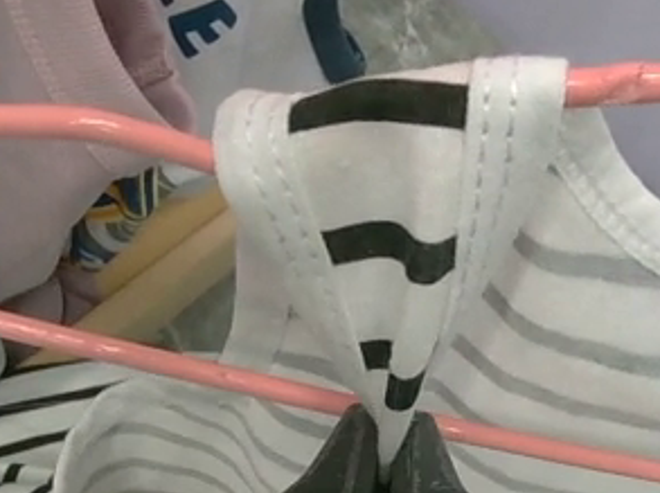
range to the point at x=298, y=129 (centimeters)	11.4
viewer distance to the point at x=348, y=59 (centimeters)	40.7
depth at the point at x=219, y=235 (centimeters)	51.1
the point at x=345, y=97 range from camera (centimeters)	11.0
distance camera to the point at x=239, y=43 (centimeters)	35.4
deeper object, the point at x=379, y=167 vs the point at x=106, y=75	point at x=106, y=75
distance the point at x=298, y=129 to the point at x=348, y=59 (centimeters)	30.1
